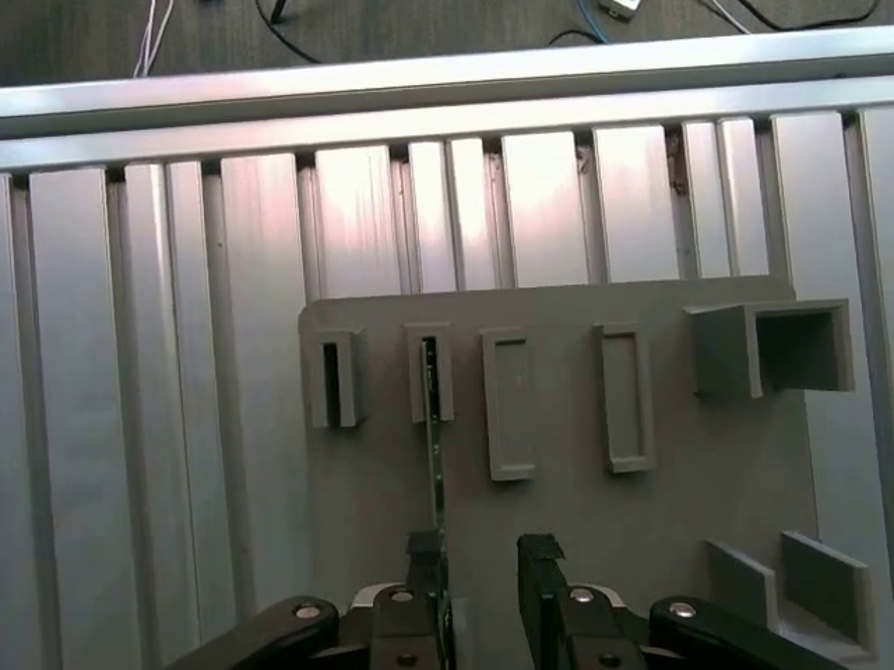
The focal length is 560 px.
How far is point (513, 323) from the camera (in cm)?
22.4
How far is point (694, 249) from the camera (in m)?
0.24
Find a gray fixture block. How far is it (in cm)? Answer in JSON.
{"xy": [756, 348], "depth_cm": 19.0}
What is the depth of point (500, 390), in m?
0.21
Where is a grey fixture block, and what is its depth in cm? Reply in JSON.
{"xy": [629, 411], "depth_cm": 21.7}
